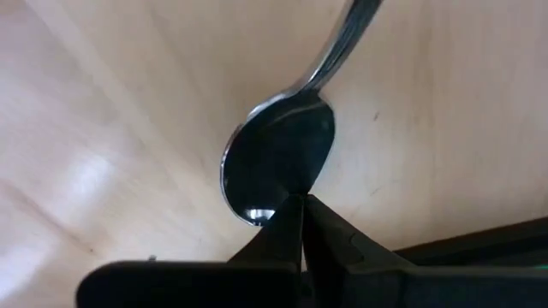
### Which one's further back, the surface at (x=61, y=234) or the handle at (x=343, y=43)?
The surface at (x=61, y=234) lies farther out.

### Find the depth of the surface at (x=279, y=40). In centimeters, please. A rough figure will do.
8 centimeters, roughly.

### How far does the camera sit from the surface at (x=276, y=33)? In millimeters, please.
Depth: 74 millimeters.

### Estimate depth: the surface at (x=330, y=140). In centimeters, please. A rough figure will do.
About 9 centimeters.

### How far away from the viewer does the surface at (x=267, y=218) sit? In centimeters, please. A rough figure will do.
It's roughly 11 centimeters from the lens.

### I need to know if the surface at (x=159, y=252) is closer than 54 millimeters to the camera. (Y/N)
N.

